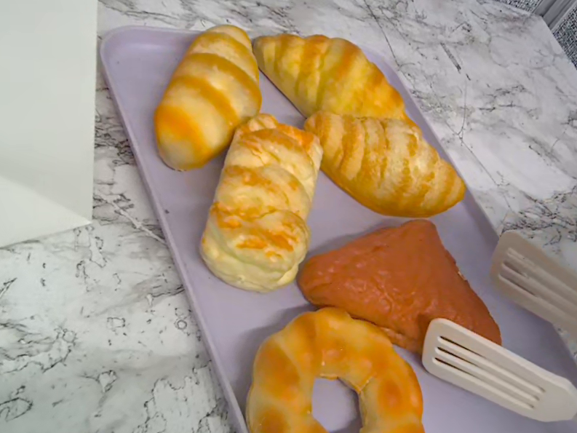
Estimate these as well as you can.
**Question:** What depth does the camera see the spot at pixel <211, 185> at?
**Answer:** 32.9 centimeters.

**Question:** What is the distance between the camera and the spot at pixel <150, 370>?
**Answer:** Maybe 25.1 centimeters.

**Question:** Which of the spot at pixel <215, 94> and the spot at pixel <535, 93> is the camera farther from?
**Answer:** The spot at pixel <535, 93>, I'd say.

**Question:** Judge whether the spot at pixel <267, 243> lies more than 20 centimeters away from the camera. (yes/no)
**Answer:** yes

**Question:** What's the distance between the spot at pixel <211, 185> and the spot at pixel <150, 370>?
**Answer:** Around 12.2 centimeters.

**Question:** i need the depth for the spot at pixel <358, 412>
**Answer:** Roughly 27.4 centimeters from the viewpoint.

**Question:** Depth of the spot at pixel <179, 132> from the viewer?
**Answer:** I'd say 31.2 centimeters.

